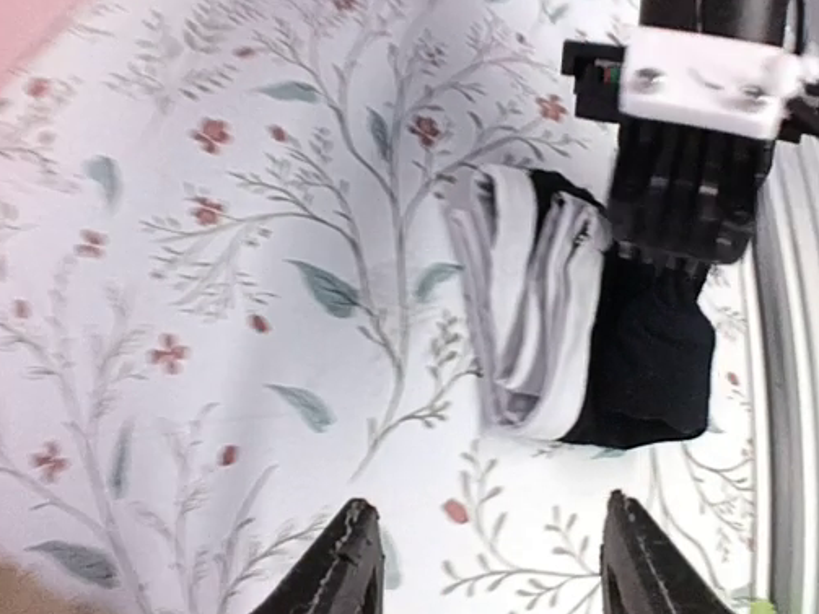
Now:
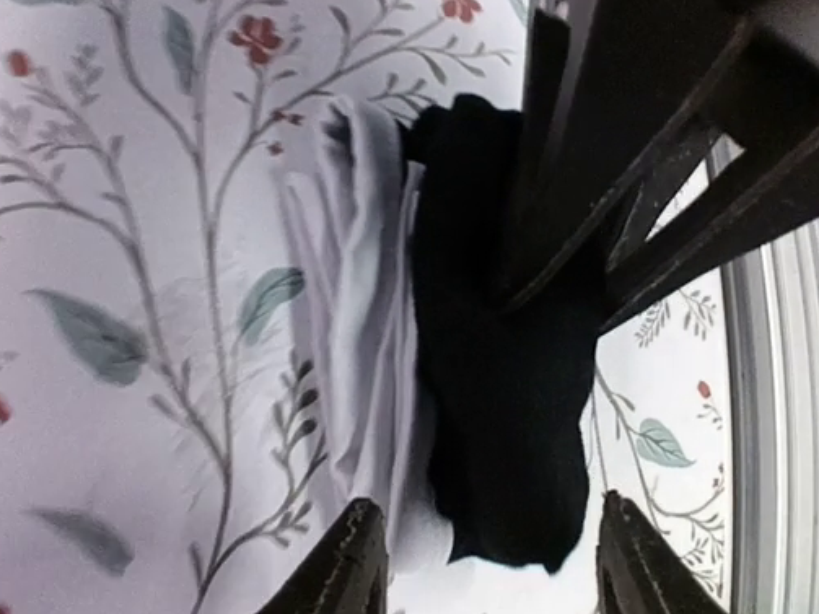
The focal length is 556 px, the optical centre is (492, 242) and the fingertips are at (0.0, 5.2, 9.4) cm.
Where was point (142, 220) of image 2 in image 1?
[360, 228]
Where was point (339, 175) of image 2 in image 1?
[485, 212]
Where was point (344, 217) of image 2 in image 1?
[490, 236]
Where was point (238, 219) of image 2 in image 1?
[417, 232]
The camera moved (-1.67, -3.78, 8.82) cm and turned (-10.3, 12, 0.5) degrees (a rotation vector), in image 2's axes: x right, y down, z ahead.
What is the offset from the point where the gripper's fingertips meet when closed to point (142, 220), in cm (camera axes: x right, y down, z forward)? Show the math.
Match in image 1: (360, 228)
Lens distortion: large, but it has little effect on this depth
With the camera's turn undone = (360, 228) rotated by (10.3, -12, -0.5) degrees = (223, 123)
Disparity in y = 123 - 220 = -97 px
Pixels from centre = 123 - 242 = -119 px
Depth = (focal length * move down - pixels from centre * move ahead) / disparity = (556 * (-3.78) - (-119) * 8.82) / (-97) = (-2101.68 - (-1049.58)) / (-97) = -1052.1 / (-97) = 10.8 cm
Right of the camera: about -7.9 cm
Down from the camera: about -0.5 cm
Offset = (right, down, depth) - fingertips = (-7.9, -0.5, 10.8) - (0.0, 5.2, 9.4) = (-7.9, -5.7, 1.4) cm
Between the fingers? no
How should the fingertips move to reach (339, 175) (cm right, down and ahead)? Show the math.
Match in image 1: (485, 212)
Lens distortion: small
With the camera's turn undone = (485, 212) rotated by (10.3, -12, -0.5) degrees = (364, 108)
Disparity in y = 108 - 175 = -67 px
Pixels from centre = 108 - 242 = -134 px
Depth = (focal length * move down - pixels from centre * move ahead) / disparity = (556 * (-3.78) - (-134) * 8.82) / (-67) = (-2101.68 - (-1181.88)) / (-67) = -919.8 / (-67) = 13.7 cm
Right of the camera = (x - centre x) * depth / focal length = (339 - 492) * 13.7 / 556 = -3.8 cm
Down from the camera = (y - centre y) * depth / focal length = (175 - 242) * 13.7 / 556 = -1.7 cm
Offset = (right, down, depth) - fingertips = (-3.8, -1.7, 13.7) - (0.0, 5.2, 9.4) = (-3.8, -6.9, 4.3) cm
Between the fingers? no
